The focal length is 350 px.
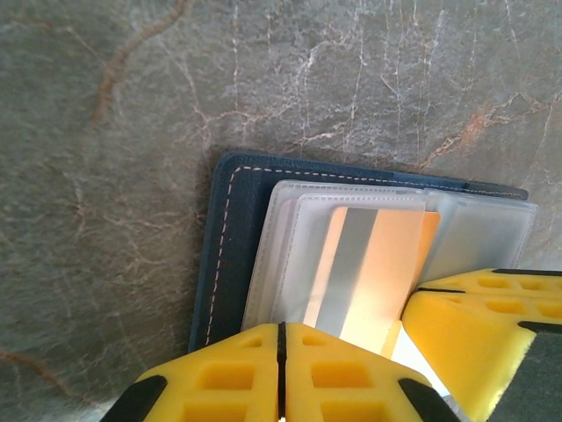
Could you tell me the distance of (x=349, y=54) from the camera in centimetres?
8.8

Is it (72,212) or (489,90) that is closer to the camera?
(72,212)

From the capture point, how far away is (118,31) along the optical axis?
0.060m

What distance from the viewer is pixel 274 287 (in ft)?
0.292

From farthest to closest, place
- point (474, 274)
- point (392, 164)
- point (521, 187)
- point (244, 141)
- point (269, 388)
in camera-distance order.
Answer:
point (521, 187) → point (474, 274) → point (392, 164) → point (244, 141) → point (269, 388)

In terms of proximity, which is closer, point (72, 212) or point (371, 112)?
point (72, 212)

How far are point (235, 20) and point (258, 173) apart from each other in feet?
0.106

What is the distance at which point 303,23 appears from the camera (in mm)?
79

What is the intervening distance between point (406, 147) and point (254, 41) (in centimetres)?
6.2

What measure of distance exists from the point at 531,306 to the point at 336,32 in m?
0.101

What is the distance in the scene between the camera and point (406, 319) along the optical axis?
0.125 m

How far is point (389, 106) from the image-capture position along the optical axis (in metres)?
0.102

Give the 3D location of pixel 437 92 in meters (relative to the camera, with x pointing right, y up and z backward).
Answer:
(0.052, 0.039, -0.111)

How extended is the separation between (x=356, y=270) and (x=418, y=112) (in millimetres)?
54

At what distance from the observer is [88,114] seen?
0.062 metres

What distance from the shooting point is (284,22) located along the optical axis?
7.6 cm

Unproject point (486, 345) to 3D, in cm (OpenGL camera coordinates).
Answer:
(6.1, -3.9, -9.9)

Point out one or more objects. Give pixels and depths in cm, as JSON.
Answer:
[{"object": "card holder", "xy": [223, 246], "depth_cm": 8.2}, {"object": "table", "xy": [133, 115], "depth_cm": 6.6}]
